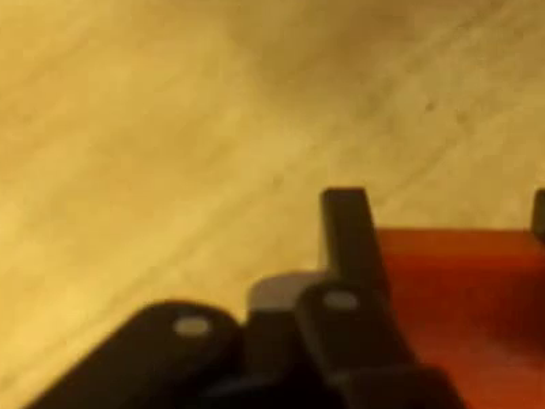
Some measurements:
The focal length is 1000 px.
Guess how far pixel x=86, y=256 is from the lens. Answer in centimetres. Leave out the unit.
27.0
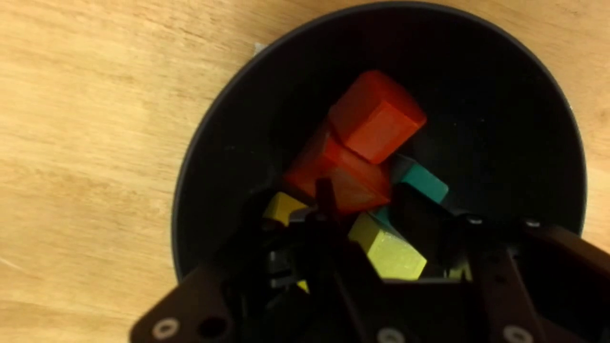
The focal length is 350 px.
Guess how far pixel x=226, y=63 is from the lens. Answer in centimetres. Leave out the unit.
17.6
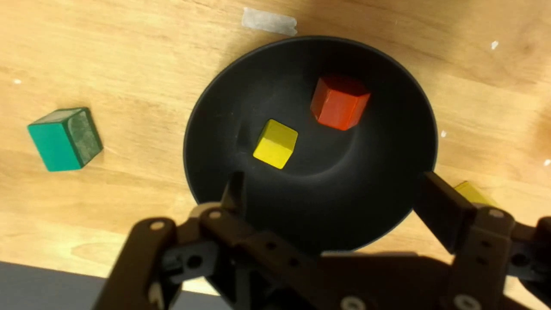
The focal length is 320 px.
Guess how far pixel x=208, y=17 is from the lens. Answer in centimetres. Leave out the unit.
23.1
